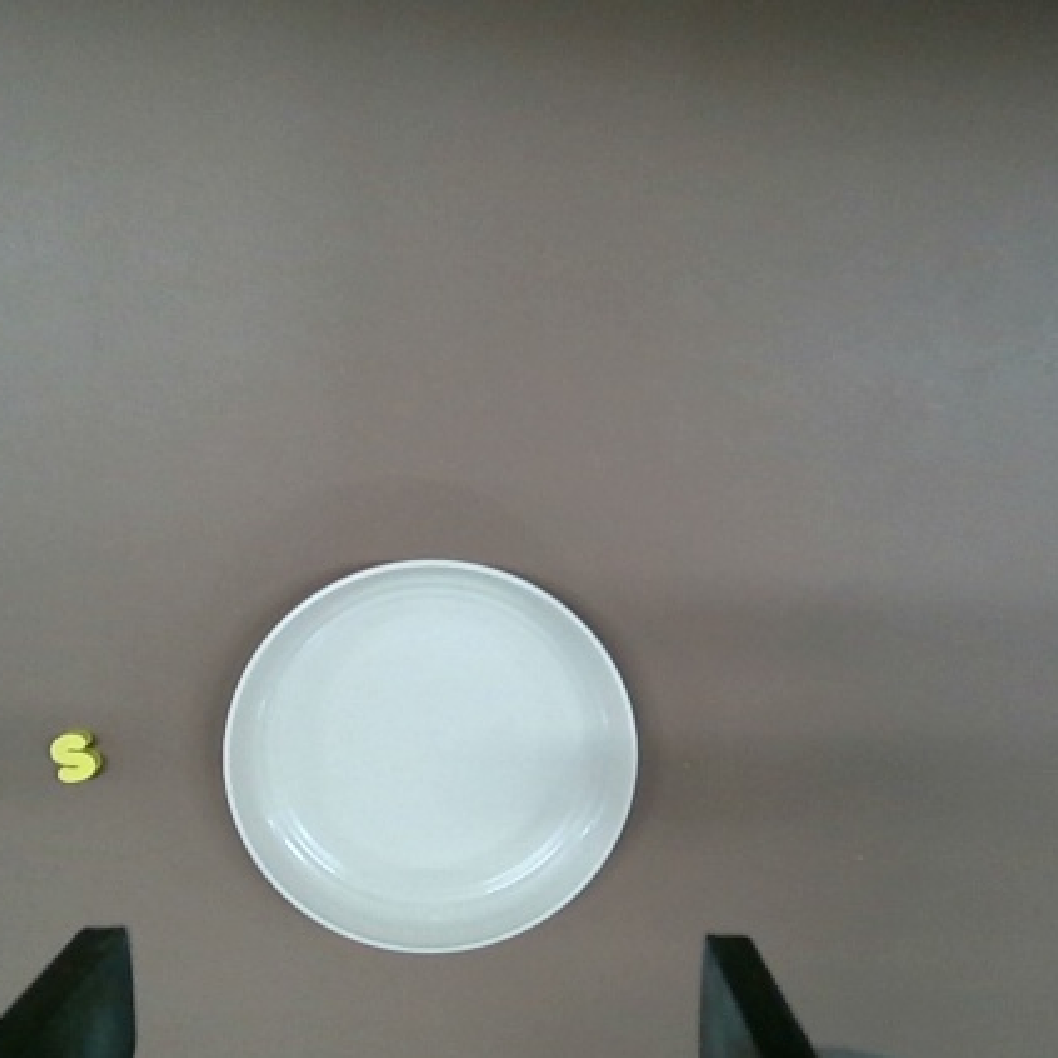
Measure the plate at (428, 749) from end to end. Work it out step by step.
Actual span ≈ 19.8 cm
Endpoints: (223, 756), (636, 756)
Span in pixels = 636 - 223 = 413 px
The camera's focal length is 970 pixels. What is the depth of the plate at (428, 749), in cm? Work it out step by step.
Distance from the camera = focal length · actual span / span in pixels = 970 · 19.8 / 413 = 46.5 cm
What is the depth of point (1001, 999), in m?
0.52
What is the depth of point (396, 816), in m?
0.49
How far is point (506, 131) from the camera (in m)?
0.44
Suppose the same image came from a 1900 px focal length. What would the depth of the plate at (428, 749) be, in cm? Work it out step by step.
Distance from the camera = focal length · actual span / span in pixels = 1900 · 19.8 / 413 = 91.1 cm
